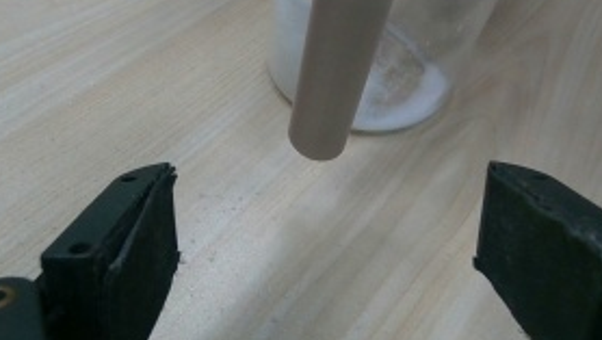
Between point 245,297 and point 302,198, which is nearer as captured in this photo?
point 245,297

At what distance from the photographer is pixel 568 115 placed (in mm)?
204

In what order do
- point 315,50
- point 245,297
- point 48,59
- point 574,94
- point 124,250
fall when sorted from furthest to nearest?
point 574,94 > point 48,59 > point 245,297 > point 315,50 > point 124,250

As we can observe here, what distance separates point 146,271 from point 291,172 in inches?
3.52

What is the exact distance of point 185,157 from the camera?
16.3 centimetres

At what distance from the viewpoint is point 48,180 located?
15.1 centimetres

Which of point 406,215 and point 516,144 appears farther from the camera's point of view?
point 516,144

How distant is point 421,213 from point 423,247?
0.013 metres

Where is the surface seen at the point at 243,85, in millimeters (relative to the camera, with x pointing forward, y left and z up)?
(188, 23, 34)

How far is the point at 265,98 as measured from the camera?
0.609 ft

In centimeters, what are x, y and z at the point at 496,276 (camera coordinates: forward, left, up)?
(9.3, -3.8, -2.1)

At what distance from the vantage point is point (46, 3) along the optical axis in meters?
0.201

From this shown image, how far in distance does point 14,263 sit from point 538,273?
0.440ft

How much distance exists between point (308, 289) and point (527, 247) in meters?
0.073

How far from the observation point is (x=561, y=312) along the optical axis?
0.243 feet

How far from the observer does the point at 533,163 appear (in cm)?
18.4

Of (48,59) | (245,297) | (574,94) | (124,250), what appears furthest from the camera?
(574,94)

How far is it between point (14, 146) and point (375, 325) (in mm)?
131

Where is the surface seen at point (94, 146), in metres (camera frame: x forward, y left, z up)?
(0.161, 0.072, 0.008)

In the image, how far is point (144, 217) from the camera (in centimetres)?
8.0

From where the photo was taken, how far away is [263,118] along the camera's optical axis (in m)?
0.179

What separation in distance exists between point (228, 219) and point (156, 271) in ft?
0.209

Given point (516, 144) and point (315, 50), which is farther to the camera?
point (516, 144)
